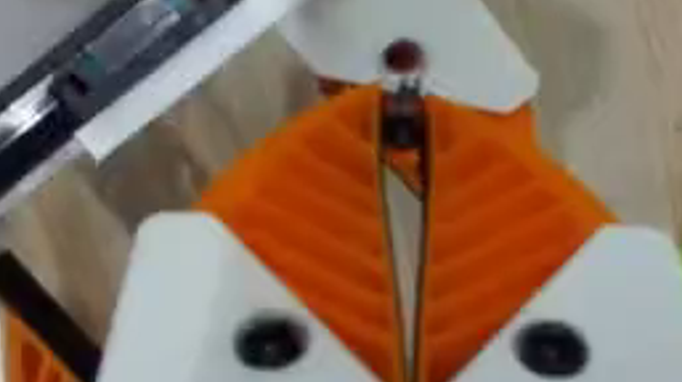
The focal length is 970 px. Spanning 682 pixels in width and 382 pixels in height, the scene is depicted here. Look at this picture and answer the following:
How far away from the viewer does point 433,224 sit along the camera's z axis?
0.559ft

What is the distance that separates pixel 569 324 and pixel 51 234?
0.325 meters

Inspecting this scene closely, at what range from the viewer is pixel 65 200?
0.423 metres

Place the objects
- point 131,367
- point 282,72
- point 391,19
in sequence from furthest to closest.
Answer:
point 282,72 → point 391,19 → point 131,367

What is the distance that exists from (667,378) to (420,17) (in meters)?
0.107

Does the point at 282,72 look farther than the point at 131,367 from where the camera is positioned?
Yes

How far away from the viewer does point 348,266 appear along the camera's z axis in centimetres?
16.5

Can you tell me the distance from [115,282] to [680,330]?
1.076 ft

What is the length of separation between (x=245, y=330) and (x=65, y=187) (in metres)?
0.296

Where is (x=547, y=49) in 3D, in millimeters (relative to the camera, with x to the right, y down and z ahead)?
(84, -58, 388)

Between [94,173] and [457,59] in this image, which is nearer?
[457,59]

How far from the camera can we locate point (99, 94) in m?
0.203

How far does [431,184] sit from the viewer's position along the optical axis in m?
0.176

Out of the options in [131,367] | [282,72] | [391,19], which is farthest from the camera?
[282,72]

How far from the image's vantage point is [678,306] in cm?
14.7

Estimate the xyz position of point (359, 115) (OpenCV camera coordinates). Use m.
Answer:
(0.004, -0.014, 0.182)

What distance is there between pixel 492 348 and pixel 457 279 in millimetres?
23

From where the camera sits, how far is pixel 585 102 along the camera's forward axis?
0.395 meters

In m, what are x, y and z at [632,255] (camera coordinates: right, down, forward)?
(0.047, 0.010, 0.157)

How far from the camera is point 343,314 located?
0.508 ft

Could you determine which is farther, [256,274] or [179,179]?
[179,179]

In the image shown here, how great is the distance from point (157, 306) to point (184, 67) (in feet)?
0.230

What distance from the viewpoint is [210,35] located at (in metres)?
0.200
